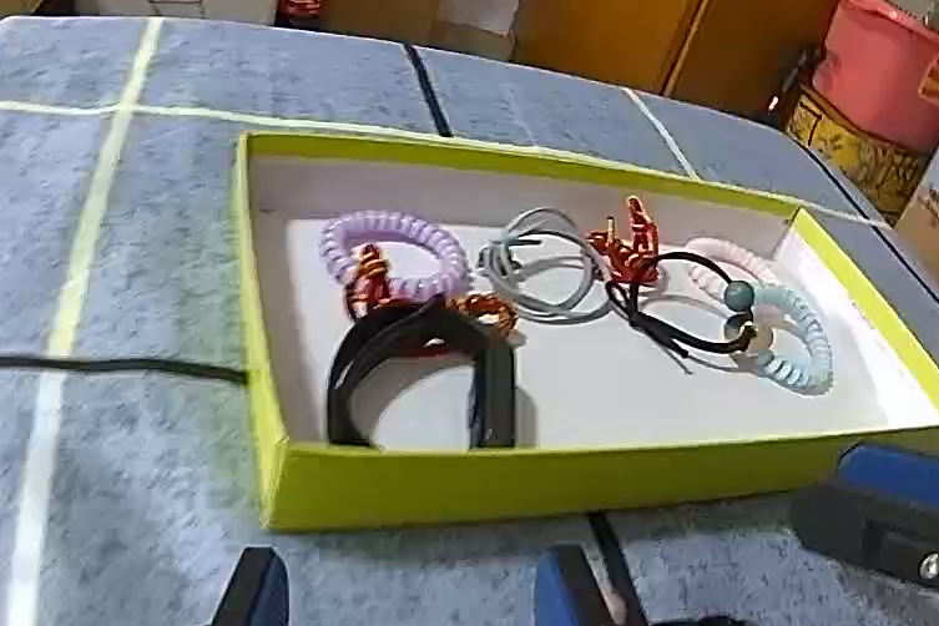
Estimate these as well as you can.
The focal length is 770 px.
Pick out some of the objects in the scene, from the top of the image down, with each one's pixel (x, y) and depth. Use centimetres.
- purple coiled hair tie: [342, 236]; 27.2 cm
- black fitness band: [385, 332]; 22.6 cm

